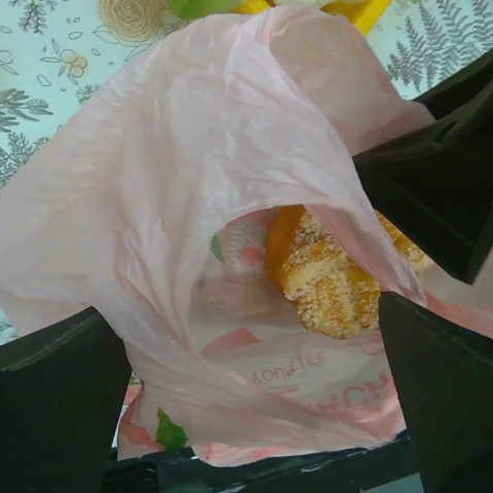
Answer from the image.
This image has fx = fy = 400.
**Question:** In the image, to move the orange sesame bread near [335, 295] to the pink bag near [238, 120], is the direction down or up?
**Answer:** up

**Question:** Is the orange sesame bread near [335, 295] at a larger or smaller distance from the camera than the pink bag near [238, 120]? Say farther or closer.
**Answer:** farther

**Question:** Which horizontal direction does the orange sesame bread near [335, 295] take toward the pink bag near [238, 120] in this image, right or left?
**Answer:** left

